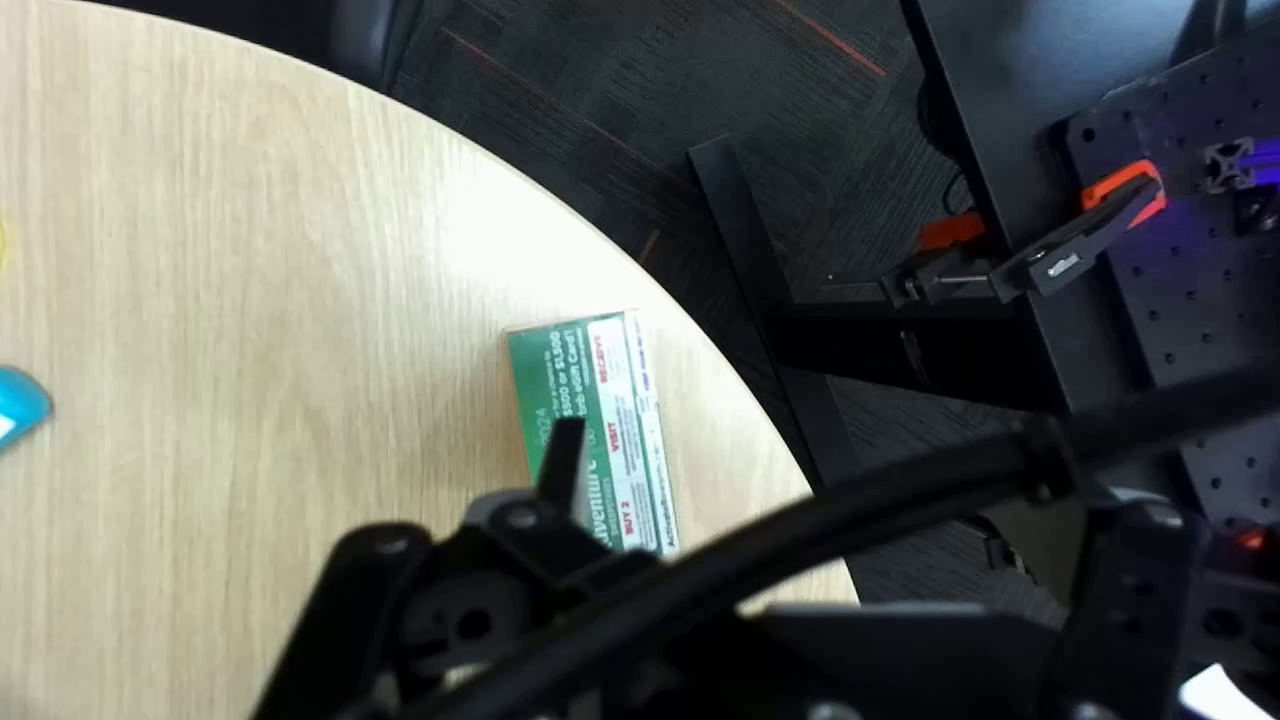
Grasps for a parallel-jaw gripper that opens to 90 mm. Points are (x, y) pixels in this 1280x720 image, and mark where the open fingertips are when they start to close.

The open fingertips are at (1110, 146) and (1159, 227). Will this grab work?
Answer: No

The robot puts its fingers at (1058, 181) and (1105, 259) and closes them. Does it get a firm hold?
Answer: Yes

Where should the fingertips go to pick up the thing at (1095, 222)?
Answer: [[1051, 190], [1102, 270]]

